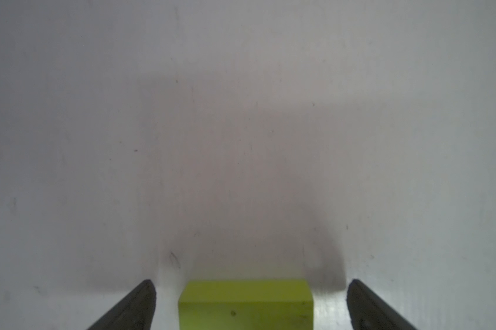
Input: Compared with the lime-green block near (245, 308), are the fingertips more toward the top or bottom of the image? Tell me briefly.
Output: The fingertips are closer to the top edge than the lime-green block near (245, 308).
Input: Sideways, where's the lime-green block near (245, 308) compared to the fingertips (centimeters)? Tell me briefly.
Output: Estimate: 0.2 cm right.
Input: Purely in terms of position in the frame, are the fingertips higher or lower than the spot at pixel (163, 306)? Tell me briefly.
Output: In the frame, the fingertips appear higher than the spot at pixel (163, 306).
